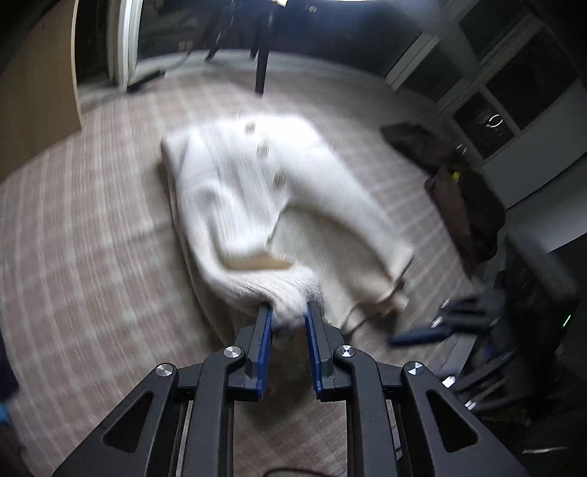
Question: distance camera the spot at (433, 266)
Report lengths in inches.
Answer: 13.9 in.

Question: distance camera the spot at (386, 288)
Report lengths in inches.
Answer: 9.0 in.

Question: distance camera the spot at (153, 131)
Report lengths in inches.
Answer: 10.5 in.

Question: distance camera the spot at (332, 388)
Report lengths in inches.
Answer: 2.5 in.

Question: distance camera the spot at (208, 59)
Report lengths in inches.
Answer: 14.7 in.

